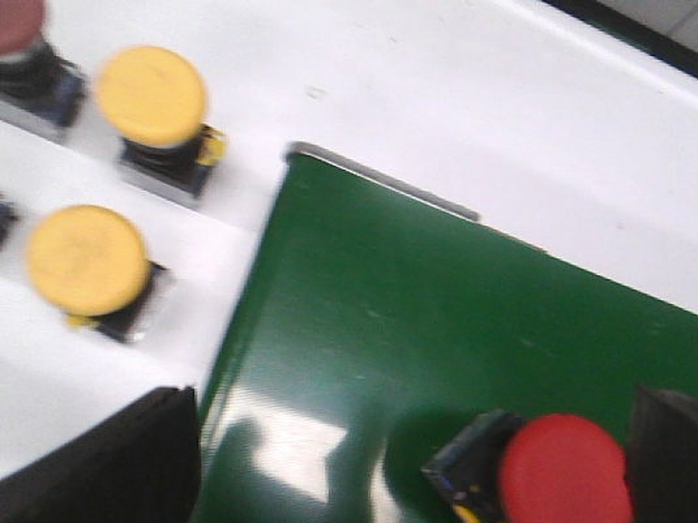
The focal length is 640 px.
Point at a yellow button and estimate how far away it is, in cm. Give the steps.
Pixel: (88, 264)
Edges: (70, 208), (103, 314)
Span in the image = sqrt((103 - 70)^2 + (314 - 208)^2) = 111 px
True span: about 3.8 cm
Depth = focal length * true span / span in the image = 640 * 3.8 / 111 = 21.9 cm
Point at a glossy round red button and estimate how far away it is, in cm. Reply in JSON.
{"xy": [564, 492], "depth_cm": 17.6}
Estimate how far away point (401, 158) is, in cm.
33.5
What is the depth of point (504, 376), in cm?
25.2
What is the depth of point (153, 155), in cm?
25.7
